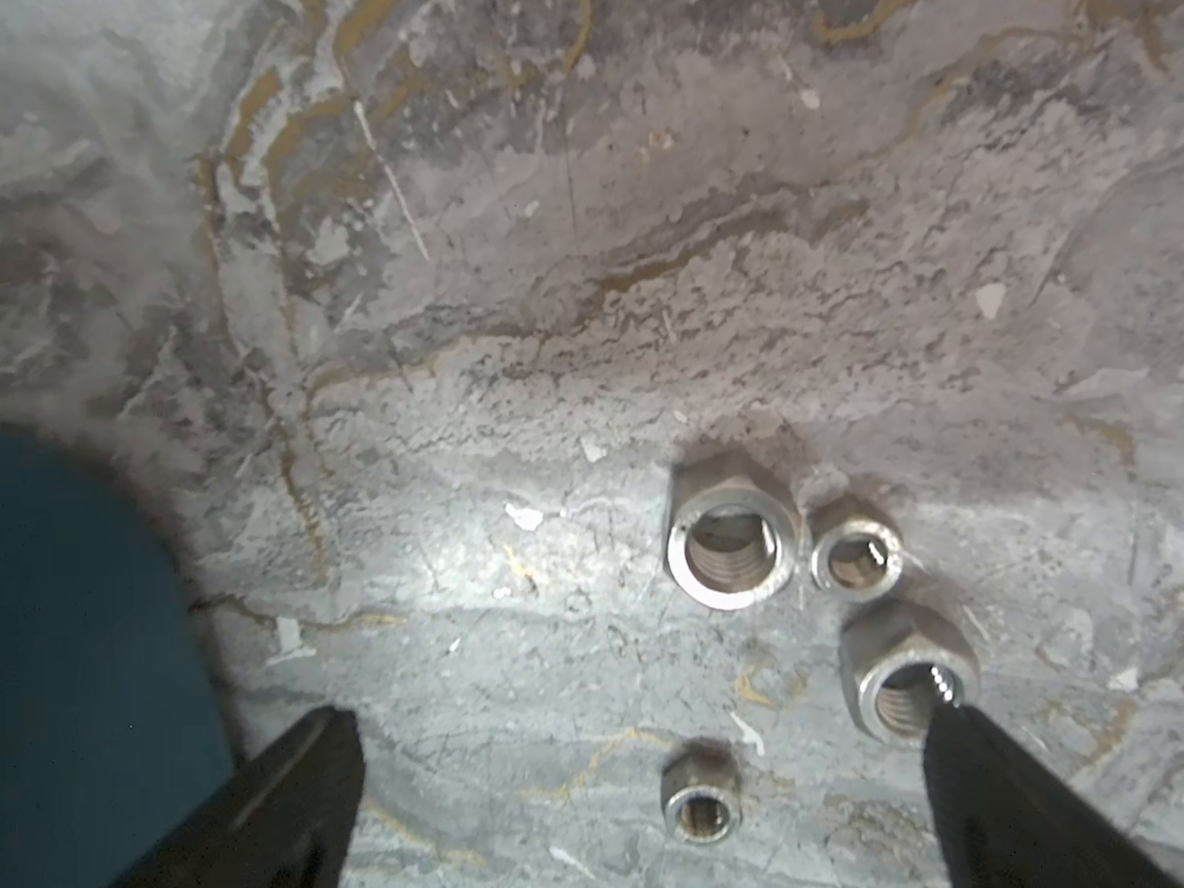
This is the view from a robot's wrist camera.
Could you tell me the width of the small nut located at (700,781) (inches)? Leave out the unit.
0.7
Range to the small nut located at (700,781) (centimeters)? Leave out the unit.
13.6
